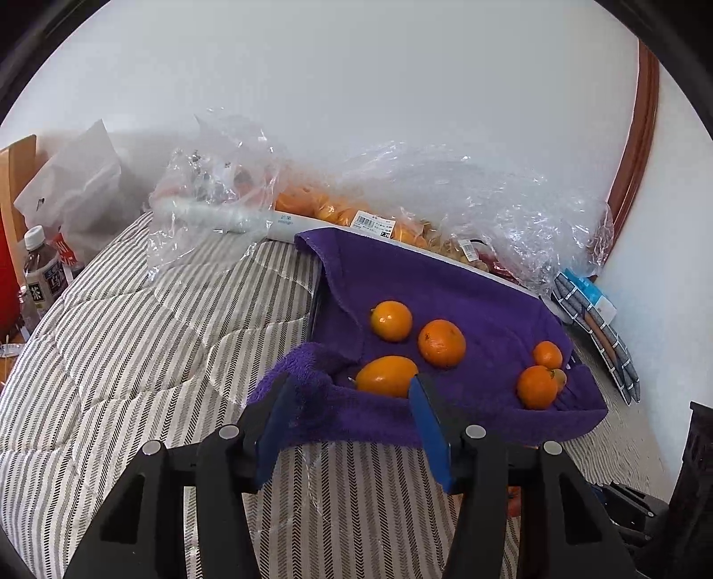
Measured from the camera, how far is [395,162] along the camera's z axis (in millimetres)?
379

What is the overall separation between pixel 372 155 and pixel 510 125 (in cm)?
28.4

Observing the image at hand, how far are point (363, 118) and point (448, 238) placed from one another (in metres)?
0.231

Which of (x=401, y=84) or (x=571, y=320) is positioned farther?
(x=571, y=320)

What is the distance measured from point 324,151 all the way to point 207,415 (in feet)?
1.287

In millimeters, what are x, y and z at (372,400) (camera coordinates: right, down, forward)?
(10, 49, 140)

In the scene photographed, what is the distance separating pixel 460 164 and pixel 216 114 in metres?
0.384

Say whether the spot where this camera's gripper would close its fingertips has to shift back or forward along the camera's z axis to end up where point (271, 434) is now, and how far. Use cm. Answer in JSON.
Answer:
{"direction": "back", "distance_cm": 5.4}

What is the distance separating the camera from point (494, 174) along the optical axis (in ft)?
1.261

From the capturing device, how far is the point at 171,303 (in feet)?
0.630

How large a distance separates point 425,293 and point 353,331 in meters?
0.125

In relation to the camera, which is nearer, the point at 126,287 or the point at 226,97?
the point at 126,287

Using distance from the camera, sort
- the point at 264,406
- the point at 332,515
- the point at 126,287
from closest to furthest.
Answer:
the point at 264,406 < the point at 332,515 < the point at 126,287

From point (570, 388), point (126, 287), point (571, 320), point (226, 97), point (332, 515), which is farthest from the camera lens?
point (571, 320)

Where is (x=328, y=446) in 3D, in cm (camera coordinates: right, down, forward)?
(-1.4, 8.2, 14.8)

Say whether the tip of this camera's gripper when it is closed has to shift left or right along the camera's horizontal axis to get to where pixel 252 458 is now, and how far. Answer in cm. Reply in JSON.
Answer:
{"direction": "left", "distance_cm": 2.7}

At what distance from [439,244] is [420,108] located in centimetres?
23.5

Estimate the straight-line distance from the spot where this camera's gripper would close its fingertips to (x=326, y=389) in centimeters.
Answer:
1.5

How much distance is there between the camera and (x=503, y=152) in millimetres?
394

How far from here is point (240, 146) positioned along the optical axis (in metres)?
0.199

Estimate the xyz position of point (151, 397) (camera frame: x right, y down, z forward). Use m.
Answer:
(-0.124, 0.055, 0.129)

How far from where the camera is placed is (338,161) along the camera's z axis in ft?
1.254

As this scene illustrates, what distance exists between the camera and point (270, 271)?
267mm

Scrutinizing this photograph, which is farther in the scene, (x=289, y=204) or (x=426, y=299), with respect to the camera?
(x=289, y=204)

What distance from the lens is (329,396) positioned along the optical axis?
13.4 cm

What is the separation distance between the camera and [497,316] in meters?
0.314

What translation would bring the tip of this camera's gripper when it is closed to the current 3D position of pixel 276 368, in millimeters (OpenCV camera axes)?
(-40, -3, 7)
